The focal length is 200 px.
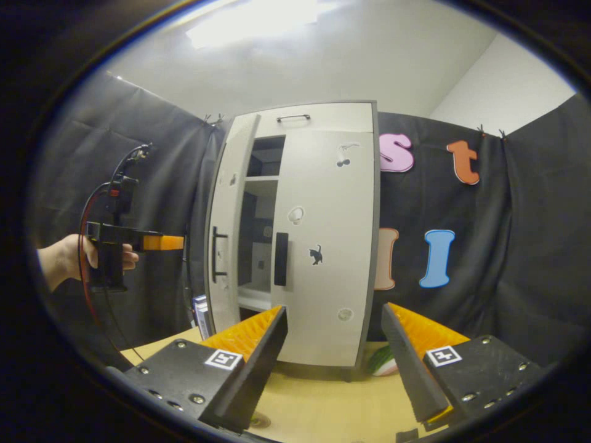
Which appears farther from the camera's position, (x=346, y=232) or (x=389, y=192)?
(x=389, y=192)

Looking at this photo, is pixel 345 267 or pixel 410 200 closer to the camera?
pixel 345 267

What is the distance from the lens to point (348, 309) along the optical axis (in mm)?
458

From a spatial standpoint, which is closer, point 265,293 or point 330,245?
point 330,245

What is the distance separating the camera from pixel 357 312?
452 mm

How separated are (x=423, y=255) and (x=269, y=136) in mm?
856

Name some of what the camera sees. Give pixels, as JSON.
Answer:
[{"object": "wooden table", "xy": [331, 407]}]

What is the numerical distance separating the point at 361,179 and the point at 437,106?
2.395m

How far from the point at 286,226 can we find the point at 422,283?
0.727m

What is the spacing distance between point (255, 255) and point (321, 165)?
0.579 metres

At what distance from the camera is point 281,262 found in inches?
19.35

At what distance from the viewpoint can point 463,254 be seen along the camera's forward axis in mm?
687

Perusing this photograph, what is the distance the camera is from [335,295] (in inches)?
18.54

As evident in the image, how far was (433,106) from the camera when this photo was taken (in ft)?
5.242

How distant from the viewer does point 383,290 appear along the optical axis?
2.608 feet

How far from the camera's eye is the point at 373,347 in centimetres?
70.9

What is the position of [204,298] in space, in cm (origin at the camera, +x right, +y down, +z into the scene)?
(-39.3, 34.9, 69.8)

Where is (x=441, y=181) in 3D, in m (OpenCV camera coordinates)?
(0.679, -0.225, 0.732)
